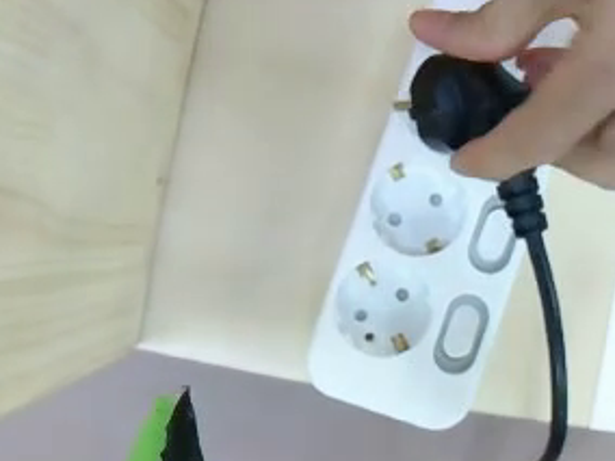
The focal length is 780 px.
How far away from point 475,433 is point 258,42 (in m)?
0.224

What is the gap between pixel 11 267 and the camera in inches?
8.01

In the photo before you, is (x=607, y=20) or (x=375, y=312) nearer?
(x=607, y=20)

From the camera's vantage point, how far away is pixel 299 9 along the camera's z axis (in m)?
0.349

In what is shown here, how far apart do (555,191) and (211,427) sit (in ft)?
0.693

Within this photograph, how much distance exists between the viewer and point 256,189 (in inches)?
13.72

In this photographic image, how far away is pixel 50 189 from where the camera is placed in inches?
8.73

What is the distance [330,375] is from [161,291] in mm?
92

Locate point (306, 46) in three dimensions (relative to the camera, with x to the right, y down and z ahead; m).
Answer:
(-0.001, -0.083, 0.349)

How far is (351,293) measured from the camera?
0.307m

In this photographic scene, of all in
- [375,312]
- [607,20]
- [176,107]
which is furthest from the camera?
[176,107]

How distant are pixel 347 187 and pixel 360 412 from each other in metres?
0.124

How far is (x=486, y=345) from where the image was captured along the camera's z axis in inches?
11.91

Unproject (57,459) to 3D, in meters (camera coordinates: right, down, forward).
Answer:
(-0.139, 0.126, 0.408)

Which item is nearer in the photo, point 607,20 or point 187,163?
point 607,20

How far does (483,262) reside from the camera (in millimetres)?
303

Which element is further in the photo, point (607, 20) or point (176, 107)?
point (176, 107)

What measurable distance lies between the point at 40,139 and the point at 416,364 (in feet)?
0.554

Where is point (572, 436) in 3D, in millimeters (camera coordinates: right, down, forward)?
(137, 110, 389)

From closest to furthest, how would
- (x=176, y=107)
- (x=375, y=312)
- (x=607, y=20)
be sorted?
1. (x=607, y=20)
2. (x=375, y=312)
3. (x=176, y=107)

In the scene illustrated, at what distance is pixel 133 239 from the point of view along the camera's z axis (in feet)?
1.035

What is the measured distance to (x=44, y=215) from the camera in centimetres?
21.9

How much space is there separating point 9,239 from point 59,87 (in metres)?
0.045
